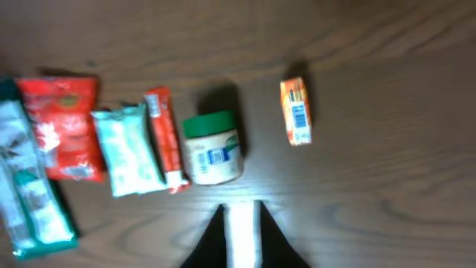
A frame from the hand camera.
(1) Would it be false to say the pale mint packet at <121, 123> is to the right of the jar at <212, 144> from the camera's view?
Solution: yes
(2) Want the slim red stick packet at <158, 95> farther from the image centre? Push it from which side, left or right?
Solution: right
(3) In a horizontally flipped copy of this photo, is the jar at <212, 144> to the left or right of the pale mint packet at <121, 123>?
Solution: left
